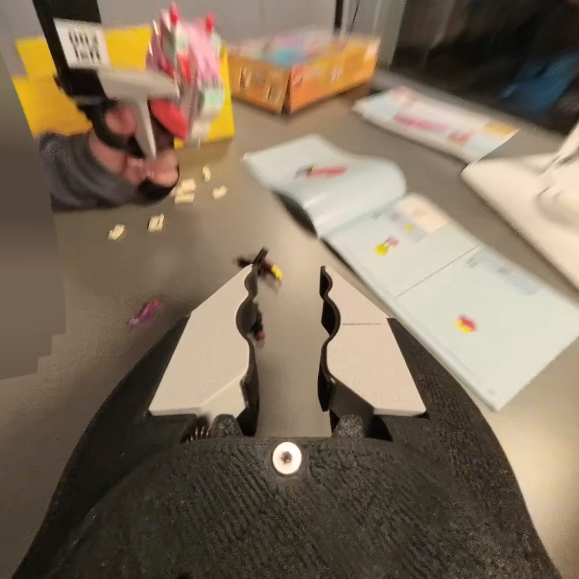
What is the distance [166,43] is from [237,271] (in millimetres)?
159

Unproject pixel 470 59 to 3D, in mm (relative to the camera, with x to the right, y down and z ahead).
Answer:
(2139, -2715, 2865)

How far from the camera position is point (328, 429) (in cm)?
15.4

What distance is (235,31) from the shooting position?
227.2cm

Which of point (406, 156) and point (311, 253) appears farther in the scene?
point (406, 156)

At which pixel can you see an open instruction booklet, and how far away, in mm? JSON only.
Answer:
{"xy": [438, 282], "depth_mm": 215}

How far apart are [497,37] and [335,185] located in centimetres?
439.4

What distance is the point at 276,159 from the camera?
13.59 inches

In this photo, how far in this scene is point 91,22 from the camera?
8.56 inches

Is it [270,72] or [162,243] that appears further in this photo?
[270,72]

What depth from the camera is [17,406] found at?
6.59 inches

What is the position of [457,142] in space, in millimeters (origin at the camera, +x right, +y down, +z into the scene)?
(244, -214, 354)

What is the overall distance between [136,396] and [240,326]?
0.04 m

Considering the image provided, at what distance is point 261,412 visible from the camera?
16.1 centimetres

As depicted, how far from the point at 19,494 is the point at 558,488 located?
306 millimetres

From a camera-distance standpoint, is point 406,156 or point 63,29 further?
point 406,156

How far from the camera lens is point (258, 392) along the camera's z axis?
0.552 feet

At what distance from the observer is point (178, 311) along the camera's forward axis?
0.21 meters
